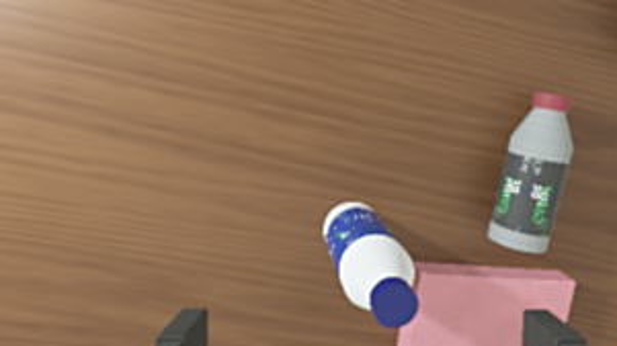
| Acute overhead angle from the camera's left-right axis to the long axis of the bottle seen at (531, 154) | 81 degrees |
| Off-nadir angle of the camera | 14 degrees |
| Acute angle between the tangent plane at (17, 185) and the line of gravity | 90 degrees |
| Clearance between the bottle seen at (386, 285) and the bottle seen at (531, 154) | 9.8 cm |
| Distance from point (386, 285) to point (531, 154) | 19.2 cm |
